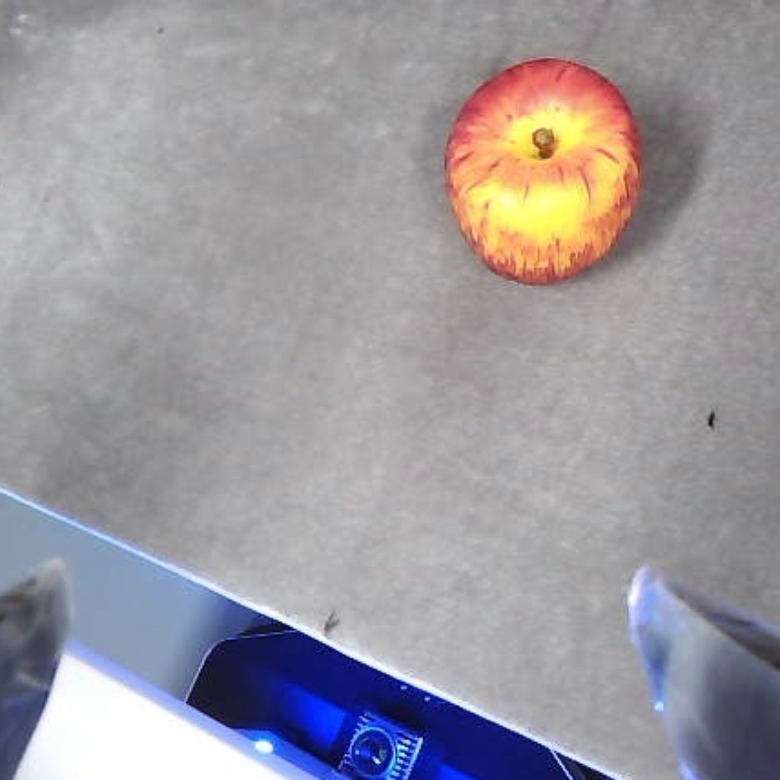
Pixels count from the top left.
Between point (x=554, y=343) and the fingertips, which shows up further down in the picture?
The fingertips are further down in the picture.

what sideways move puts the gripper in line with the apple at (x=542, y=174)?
Something like 6.3 centimeters right.

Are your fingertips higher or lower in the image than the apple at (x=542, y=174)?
In the image, the fingertips appear lower than the apple at (x=542, y=174).

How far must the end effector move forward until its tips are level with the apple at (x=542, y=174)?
Still 17.3 centimeters.

